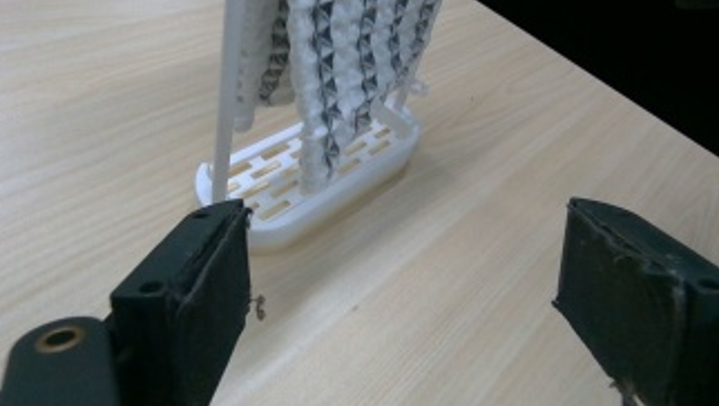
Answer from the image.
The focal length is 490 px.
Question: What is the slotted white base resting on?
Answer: The slotted white base is resting on the light wooden tabletop.

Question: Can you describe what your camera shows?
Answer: A white and grey patterned cloth hangs on a white rack with a slotted base on a light wooden table, with two black gripper fingers in the foreground.

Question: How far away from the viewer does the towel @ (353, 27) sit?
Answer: Roughly 0.190 meters from the viewpoint.

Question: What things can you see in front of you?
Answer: A patterned cloth, a white rack, a wooden table and black gripper fingers

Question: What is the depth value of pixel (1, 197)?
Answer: Approximately 0.255 meters.

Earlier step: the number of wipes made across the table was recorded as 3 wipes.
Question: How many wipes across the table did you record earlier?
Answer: I recorded 3 wipes across the table.

